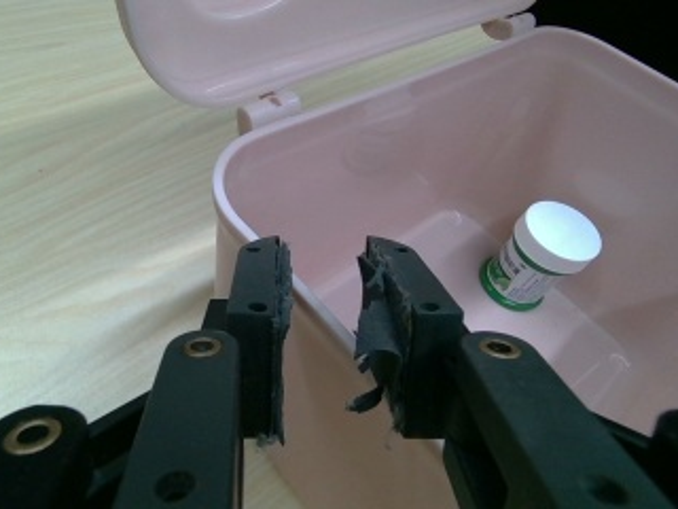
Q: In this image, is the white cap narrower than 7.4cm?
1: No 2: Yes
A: 2
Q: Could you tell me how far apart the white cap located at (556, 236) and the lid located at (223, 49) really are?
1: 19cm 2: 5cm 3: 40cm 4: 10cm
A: 1
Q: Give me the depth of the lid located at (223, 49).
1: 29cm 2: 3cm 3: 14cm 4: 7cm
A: 3
